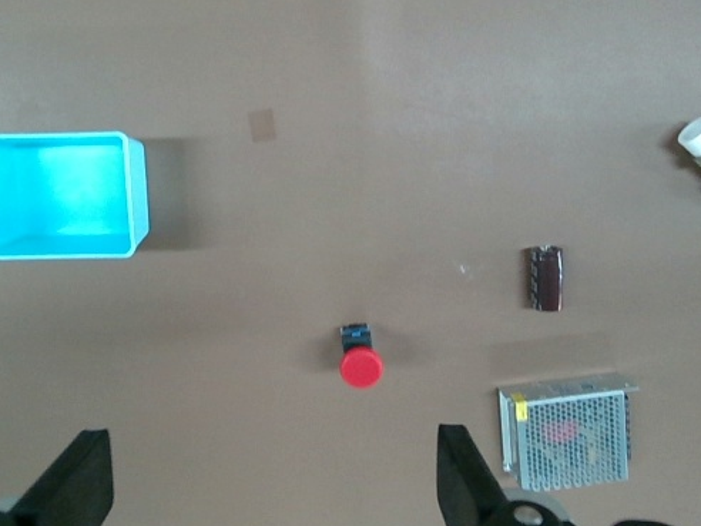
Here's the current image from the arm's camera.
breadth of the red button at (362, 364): 0.039 m.
